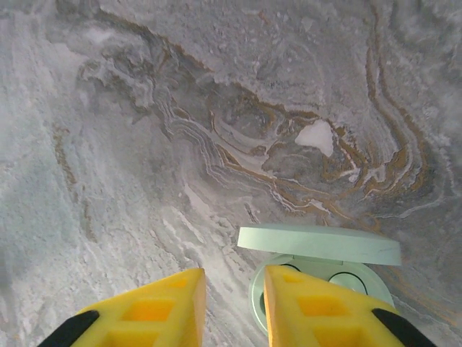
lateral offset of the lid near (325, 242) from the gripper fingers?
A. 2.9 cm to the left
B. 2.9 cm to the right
B

